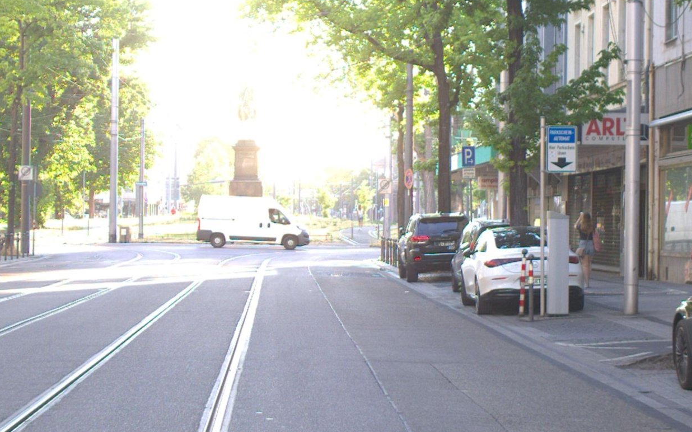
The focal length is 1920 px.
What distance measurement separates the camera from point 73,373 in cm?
1847

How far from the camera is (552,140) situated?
3831cm

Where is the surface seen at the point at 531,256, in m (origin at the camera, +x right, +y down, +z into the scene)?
(3.12, 0.68, 32.38)

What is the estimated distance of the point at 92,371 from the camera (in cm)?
1864

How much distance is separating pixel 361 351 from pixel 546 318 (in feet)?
28.8

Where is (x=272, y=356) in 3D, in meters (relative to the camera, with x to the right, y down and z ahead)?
(-0.81, 1.54, 21.16)

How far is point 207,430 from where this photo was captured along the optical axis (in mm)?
13709

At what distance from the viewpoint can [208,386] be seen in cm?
1734

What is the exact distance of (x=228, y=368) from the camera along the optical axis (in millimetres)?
19475

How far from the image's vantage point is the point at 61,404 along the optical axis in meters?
15.4

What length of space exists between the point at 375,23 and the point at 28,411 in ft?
135

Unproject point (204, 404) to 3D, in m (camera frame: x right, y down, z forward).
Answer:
(-1.16, 1.53, 15.64)

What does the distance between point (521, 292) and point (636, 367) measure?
11606mm

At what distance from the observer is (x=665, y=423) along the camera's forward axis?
15.2m

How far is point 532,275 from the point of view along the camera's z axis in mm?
32285

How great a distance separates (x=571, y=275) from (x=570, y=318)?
2.31ft

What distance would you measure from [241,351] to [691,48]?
944 inches
